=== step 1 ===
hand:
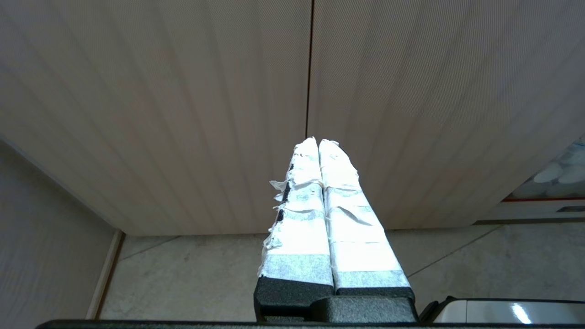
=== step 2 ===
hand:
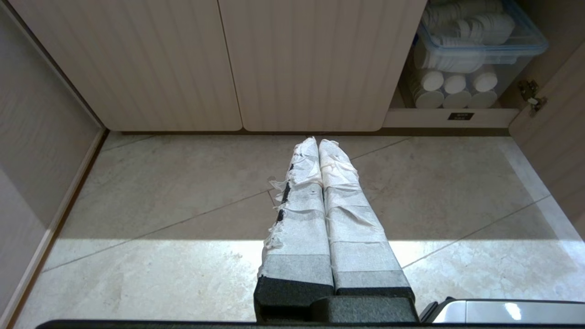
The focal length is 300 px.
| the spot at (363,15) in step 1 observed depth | 28 centimetres. |
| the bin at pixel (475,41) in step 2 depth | 82 centimetres. |
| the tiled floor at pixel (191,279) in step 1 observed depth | 74 centimetres. |
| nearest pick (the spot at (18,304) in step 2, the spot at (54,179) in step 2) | The spot at (18,304) in step 2. |
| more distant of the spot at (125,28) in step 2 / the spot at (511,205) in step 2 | The spot at (511,205) in step 2. |
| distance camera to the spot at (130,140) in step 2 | 99 centimetres. |
